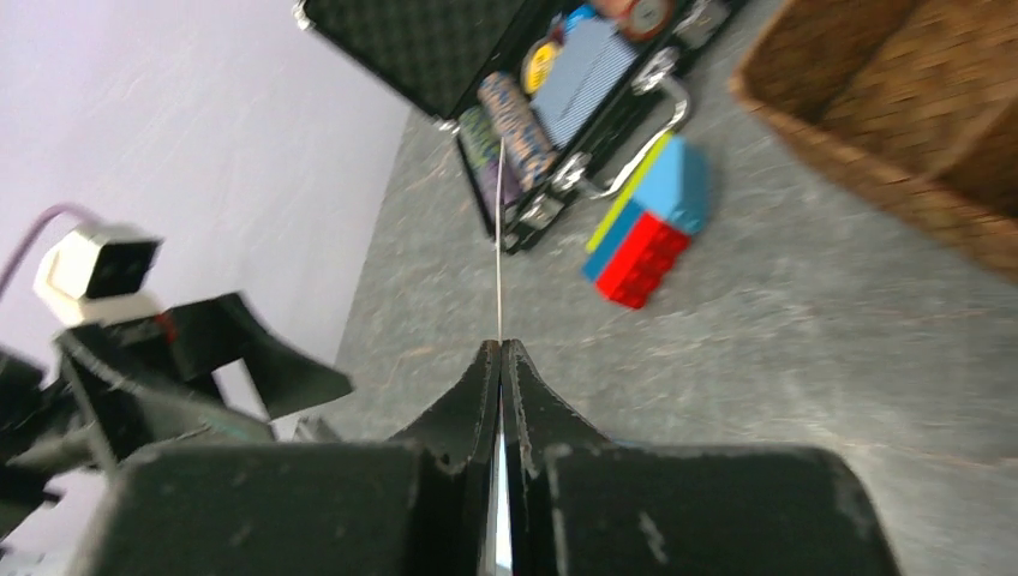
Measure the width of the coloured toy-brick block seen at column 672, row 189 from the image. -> 4.3 centimeters.
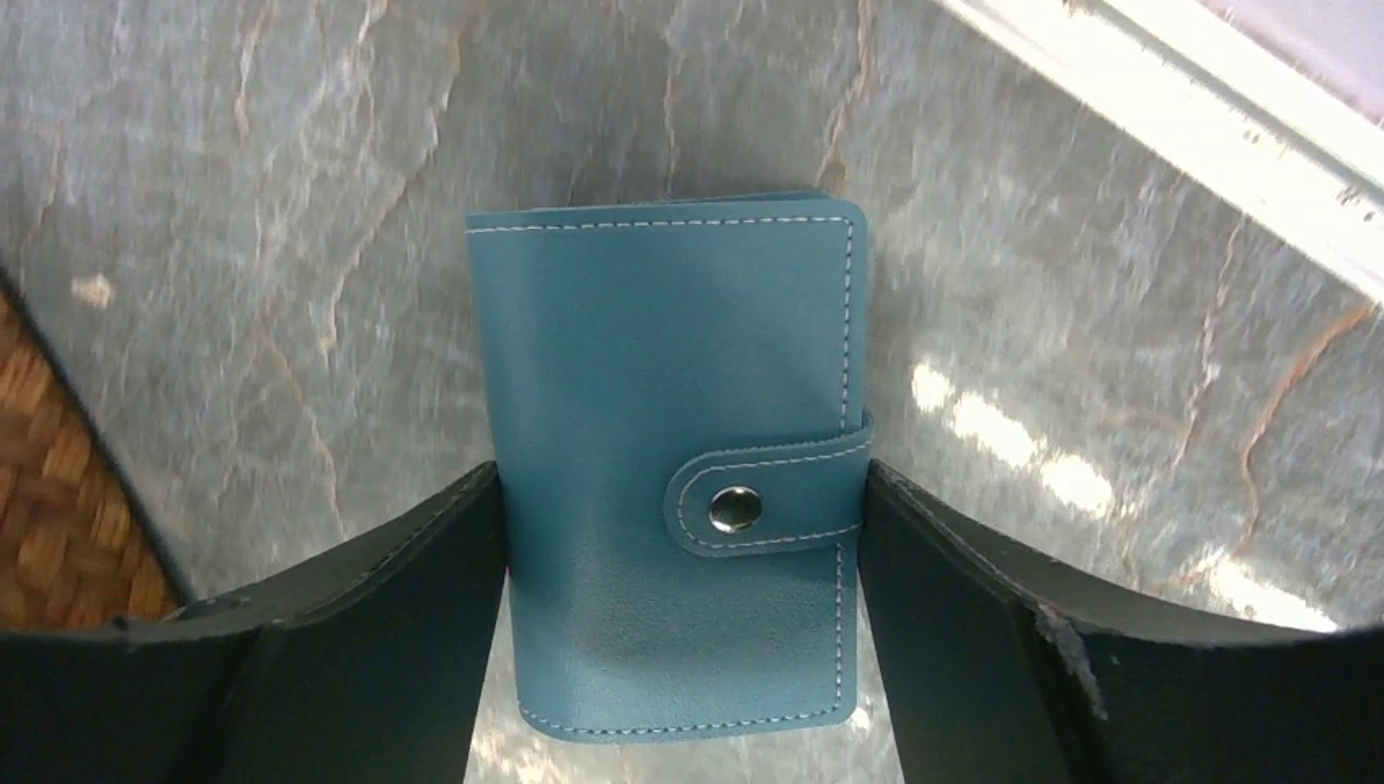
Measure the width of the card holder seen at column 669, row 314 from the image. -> 6.8 centimeters.
